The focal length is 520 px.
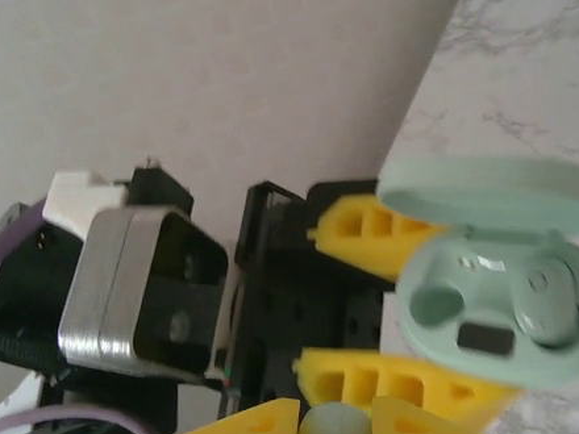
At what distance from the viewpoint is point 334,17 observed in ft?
2.302

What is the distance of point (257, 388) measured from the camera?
178 millimetres

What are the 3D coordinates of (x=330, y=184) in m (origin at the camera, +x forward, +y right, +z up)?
(0.183, 0.015, 0.011)

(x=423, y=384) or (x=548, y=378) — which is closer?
(x=548, y=378)

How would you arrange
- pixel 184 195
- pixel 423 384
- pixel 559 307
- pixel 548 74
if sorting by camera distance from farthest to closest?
pixel 548 74 → pixel 184 195 → pixel 423 384 → pixel 559 307

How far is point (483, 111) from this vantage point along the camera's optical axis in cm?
59.1

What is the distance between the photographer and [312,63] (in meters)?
0.709

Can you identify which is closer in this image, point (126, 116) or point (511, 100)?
point (511, 100)

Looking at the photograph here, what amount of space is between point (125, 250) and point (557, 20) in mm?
565

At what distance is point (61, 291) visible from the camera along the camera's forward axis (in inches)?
8.86

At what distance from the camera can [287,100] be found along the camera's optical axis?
709 millimetres

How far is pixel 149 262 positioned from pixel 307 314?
77mm

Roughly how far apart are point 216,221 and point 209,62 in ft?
0.682

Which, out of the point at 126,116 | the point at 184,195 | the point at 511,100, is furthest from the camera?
the point at 126,116

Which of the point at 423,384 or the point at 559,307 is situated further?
the point at 423,384

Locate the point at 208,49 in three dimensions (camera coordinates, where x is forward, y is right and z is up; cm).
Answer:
(64.5, -9.8, 20.4)

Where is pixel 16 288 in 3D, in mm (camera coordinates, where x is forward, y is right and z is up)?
(218, -110, -29)

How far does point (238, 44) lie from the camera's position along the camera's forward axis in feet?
2.161

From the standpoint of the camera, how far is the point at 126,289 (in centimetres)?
13.3

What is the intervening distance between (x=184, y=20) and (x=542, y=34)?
408 millimetres

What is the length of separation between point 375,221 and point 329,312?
0.049 metres

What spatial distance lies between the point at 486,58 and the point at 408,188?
56.5 cm

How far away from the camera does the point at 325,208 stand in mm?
180
